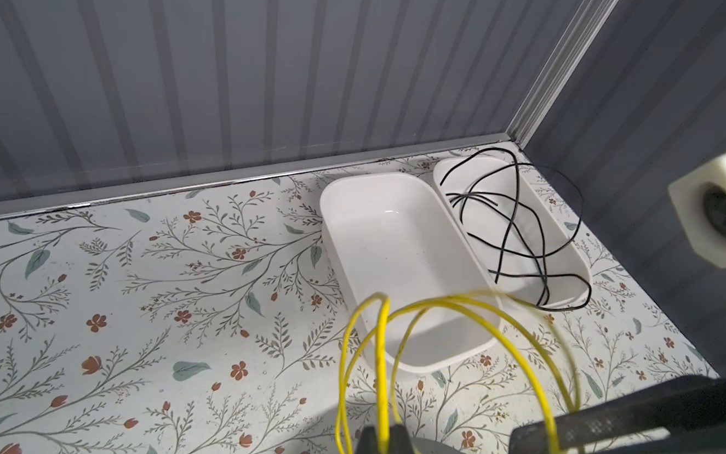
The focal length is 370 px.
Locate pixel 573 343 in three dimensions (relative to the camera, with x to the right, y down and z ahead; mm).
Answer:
(283, 147, 478)

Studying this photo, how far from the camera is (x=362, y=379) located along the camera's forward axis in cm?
39.0

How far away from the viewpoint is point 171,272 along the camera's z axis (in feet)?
1.367

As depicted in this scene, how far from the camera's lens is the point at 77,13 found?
35.5 cm

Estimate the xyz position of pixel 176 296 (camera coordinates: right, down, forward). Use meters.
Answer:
(-0.197, 0.070, 0.402)

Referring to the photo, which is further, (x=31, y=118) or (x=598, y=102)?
(x=598, y=102)

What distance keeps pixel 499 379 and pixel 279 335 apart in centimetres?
25.8

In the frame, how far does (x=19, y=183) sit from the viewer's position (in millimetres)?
445

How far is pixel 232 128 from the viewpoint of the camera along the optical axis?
0.510 m

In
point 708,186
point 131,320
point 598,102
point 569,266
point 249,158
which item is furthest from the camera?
point 598,102

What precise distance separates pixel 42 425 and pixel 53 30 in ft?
1.061

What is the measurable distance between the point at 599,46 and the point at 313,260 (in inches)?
23.71

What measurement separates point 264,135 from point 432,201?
256mm

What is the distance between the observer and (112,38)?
380 millimetres

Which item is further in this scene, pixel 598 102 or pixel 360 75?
pixel 598 102

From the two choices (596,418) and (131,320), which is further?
(131,320)

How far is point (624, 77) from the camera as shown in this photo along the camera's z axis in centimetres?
60.3

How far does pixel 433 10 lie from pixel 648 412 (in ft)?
1.669

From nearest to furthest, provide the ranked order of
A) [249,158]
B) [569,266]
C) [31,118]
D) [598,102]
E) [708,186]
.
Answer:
[708,186]
[31,118]
[569,266]
[249,158]
[598,102]

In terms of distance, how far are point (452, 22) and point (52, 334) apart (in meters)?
0.584

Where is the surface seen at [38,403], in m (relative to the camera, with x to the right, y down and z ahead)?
(-0.272, 0.139, 0.321)

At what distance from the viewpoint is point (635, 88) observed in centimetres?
59.0

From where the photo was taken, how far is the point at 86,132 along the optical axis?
43.5 centimetres
